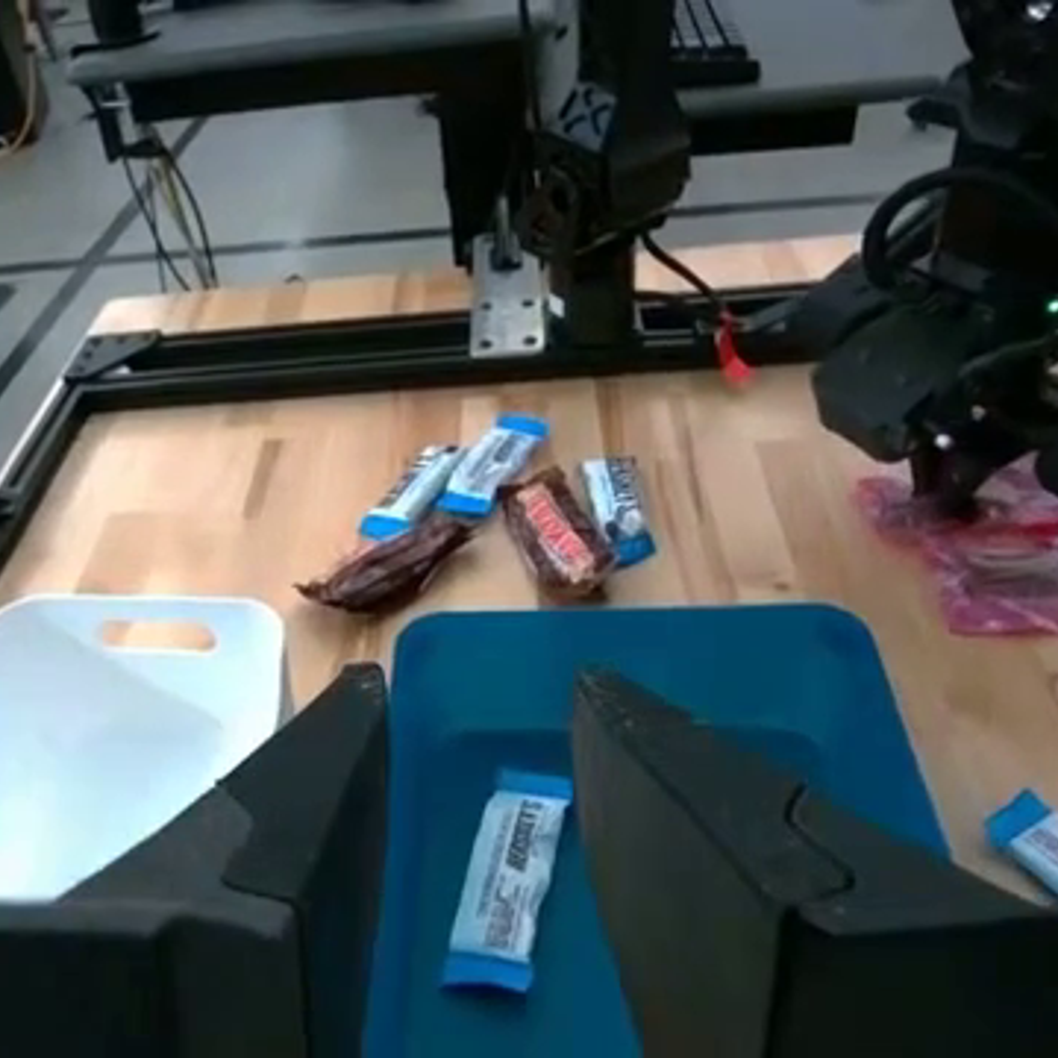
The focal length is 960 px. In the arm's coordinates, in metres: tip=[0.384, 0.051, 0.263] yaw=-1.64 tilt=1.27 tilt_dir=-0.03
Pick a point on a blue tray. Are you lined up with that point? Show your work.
Blue tray: at (774, 674)
Going straight down, the gripper lands: below the image
Offset right in the image ≈ 0.118 m
Offset up in the image ≈ 0.204 m
Image right, in the arm's axes = (cos(yaw), sin(yaw)) = (cos(-1.64), sin(-1.64)) = (-0.069, -0.998)
Image up, in the arm's axes = (-sin(yaw), cos(yaw)) = (0.998, -0.069)
Move = offset right × image right + offset up × image up = 0.118 × (-0.069, -0.998) + 0.204 × (0.998, -0.069) = (0.195, -0.132) m
Goal = tip + move = (0.384, 0.051) + (0.195, -0.132) = (0.579, -0.081) m
Length of the move = √(0.195² + (-0.132)²) = 0.235 m
Lined up (within 0.02 m)? 0.235 ≥ 0.02, so no
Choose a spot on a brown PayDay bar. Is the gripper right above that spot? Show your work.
Brown PayDay bar: at (551, 527)
Going straight down, the gripper lands: below the image
Offset right in the image ≈ 0.042 m
Offset up in the image ≈ 0.331 m
Image right, in the arm's axes = (cos(yaw), sin(yaw)) = (cos(-1.64), sin(-1.64)) = (-0.069, -0.998)
Image up, in the arm's axes = (-sin(yaw), cos(yaw)) = (0.998, -0.069)
Move = offset right × image right + offset up × image up = 0.042 × (-0.069, -0.998) + 0.331 × (0.998, -0.069) = (0.327, -0.065) m
Goal = tip + move = (0.384, 0.051) + (0.327, -0.065) = (0.711, -0.014) m
Length of the move = √(0.327² + (-0.065)²) = 0.333 m
Lined up (within 0.02 m)? 0.333 ≥ 0.02, so no
